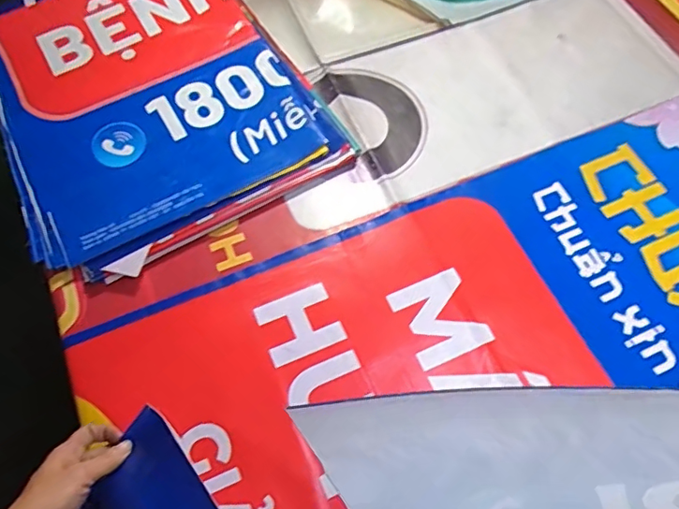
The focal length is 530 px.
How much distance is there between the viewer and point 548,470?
0.367 metres

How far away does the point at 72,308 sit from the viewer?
67.2cm

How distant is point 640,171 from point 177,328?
679 mm

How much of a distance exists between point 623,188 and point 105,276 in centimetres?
71.3

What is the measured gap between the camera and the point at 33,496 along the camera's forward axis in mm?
419

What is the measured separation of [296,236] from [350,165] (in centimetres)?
13.4

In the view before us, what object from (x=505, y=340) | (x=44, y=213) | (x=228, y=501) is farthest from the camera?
(x=44, y=213)

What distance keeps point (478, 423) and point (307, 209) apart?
17.89 inches

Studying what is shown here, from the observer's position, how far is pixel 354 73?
87.1cm

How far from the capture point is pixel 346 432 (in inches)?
14.78

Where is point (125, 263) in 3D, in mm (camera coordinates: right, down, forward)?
(-275, 12, 685)

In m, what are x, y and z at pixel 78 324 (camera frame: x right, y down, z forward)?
(-0.328, 0.089, 0.669)

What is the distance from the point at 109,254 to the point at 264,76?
1.197 feet

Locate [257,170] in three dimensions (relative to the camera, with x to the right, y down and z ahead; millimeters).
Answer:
(-116, -117, 755)

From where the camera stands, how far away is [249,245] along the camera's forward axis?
0.716 metres

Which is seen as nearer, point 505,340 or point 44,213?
point 505,340

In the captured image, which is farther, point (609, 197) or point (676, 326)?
point (609, 197)

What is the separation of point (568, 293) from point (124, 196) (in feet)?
2.041

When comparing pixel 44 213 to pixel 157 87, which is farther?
pixel 157 87

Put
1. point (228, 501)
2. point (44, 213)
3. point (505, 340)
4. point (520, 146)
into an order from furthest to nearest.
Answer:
point (520, 146), point (44, 213), point (505, 340), point (228, 501)

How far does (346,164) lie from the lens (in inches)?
30.24

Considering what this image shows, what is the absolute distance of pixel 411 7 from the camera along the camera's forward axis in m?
0.950

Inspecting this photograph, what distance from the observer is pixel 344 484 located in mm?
414
